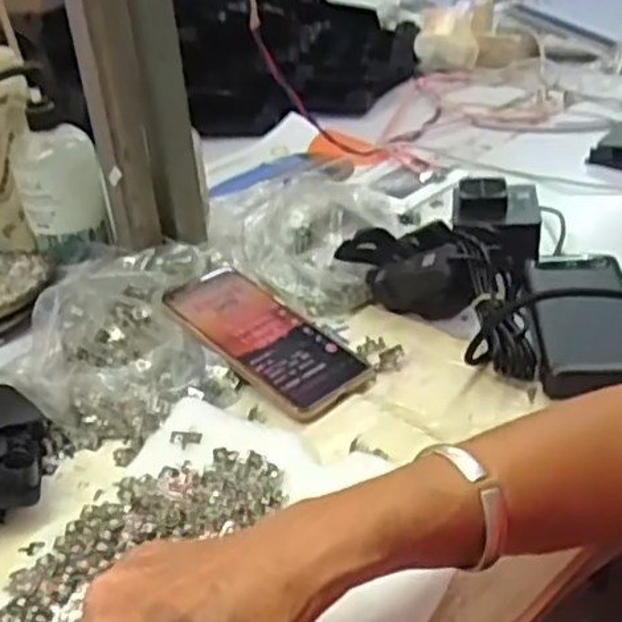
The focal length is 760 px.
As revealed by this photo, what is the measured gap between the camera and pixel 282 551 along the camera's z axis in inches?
11.42

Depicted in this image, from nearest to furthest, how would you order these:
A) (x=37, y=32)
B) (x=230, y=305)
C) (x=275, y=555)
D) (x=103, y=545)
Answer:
1. (x=275, y=555)
2. (x=103, y=545)
3. (x=230, y=305)
4. (x=37, y=32)

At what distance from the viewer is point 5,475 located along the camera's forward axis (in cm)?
42.8

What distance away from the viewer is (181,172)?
0.643 m

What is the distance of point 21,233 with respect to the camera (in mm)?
712

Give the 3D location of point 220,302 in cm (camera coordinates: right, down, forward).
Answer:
(-6.9, -0.6, 57.7)

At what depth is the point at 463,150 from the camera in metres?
0.885

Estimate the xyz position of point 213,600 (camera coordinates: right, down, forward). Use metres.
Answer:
(-0.036, 0.107, 0.276)

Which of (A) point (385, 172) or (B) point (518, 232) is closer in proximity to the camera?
(B) point (518, 232)

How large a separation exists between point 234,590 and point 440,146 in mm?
693

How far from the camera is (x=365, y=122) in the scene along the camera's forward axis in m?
0.980

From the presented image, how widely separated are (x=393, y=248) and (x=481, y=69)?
58.2cm

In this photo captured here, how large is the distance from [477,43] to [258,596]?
97.1cm

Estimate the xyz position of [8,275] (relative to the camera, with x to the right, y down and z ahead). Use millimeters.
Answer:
(-276, -32, 681)

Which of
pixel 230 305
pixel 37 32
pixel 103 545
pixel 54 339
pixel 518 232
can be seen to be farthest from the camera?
pixel 37 32

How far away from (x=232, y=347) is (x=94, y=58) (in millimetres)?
235

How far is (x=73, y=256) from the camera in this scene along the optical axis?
26.50 inches

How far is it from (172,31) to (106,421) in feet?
1.005

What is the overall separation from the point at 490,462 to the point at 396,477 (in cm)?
4.2

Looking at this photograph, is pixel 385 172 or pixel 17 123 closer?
pixel 17 123

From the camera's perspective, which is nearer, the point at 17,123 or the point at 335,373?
the point at 335,373

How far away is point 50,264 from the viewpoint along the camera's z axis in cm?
66.5

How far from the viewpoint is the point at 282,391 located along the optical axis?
0.514m
